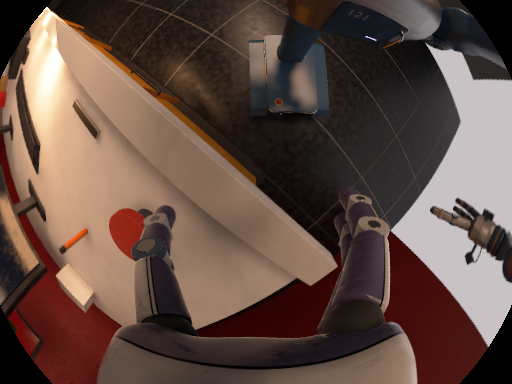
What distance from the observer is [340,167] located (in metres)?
1.30

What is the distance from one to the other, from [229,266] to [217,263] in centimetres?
3.0

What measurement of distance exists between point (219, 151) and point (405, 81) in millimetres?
1968

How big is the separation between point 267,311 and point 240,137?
1966 millimetres

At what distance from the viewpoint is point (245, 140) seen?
48.74 inches

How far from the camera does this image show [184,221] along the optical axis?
339 mm

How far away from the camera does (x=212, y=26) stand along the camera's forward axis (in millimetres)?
888

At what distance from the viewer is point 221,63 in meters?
1.02

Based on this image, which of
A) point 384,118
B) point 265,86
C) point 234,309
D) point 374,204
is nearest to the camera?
point 234,309

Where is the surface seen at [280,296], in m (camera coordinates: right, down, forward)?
(0.299, 1.275, 1.772)

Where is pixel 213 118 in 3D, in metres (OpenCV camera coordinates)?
(-0.325, -0.562, 1.179)

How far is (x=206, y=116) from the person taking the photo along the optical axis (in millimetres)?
1173

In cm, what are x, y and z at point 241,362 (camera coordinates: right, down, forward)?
(-0.3, 3.1, 1.9)

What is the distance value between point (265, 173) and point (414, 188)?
5.830 feet

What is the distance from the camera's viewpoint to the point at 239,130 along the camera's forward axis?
1212 mm

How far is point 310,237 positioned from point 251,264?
6.06 inches

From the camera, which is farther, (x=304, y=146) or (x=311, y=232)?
(x=311, y=232)

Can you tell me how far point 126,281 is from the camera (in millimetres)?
439

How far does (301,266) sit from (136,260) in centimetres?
31.7

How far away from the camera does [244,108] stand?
1155mm

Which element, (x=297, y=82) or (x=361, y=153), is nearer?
(x=297, y=82)

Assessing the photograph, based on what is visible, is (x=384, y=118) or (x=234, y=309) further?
(x=384, y=118)

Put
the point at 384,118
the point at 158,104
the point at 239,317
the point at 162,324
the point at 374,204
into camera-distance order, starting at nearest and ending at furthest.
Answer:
the point at 162,324 < the point at 158,104 < the point at 384,118 < the point at 374,204 < the point at 239,317
